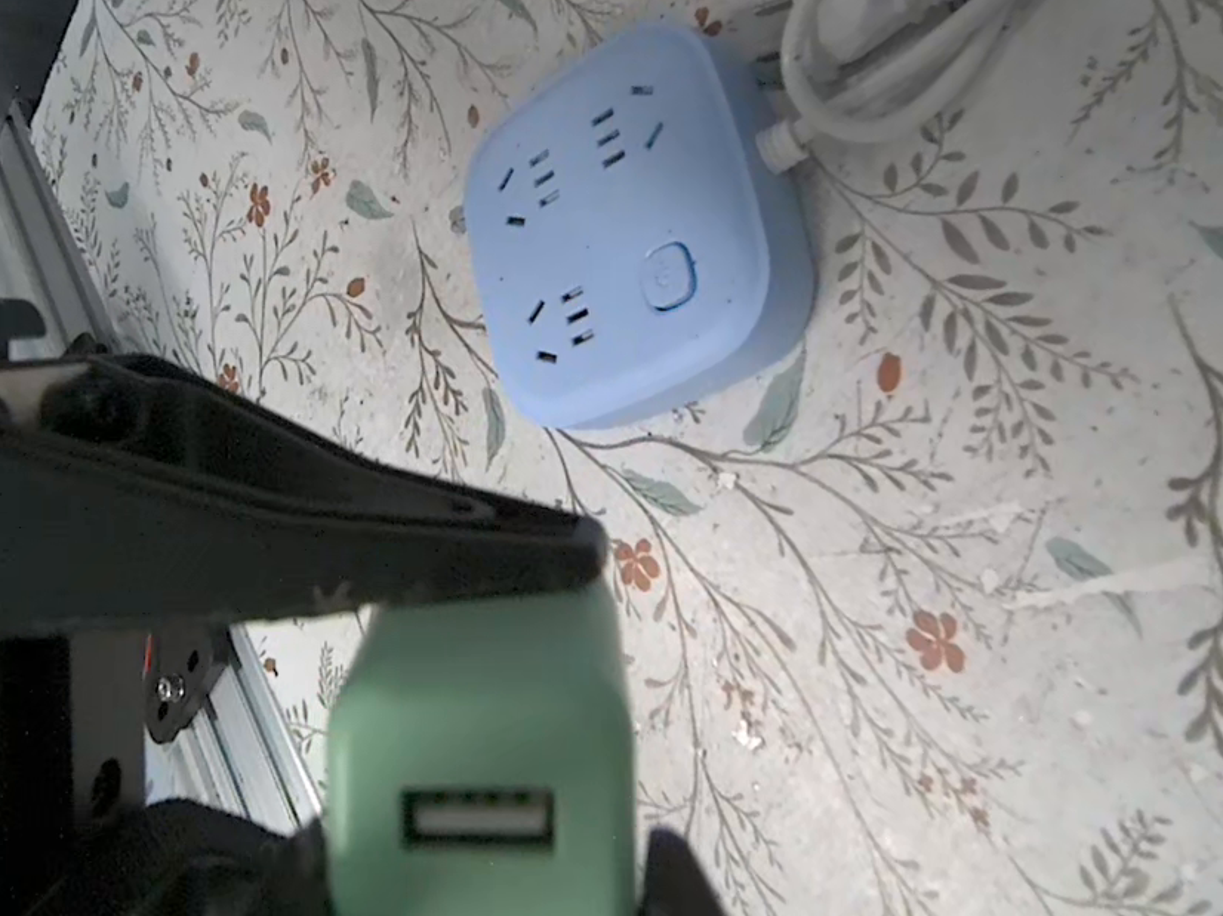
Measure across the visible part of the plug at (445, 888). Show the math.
True size ≈ 2.5 cm
Opposite edges: (330, 892), (639, 882)
Size in pixels = sqrt((639 - 330)^2 + (892 - 882)^2) = 309 px
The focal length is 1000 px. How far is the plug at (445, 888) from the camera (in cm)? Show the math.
Depth = focal length * true size / size in pixels = 1000 * 2.5 / 309 = 8.1 cm
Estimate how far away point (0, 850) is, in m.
0.12
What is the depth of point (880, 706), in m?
0.25
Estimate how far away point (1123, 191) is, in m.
0.23
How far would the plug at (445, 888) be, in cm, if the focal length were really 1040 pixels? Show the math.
Depth = focal length * true size / size in pixels = 1040 * 2.5 / 309 = 8.4 cm
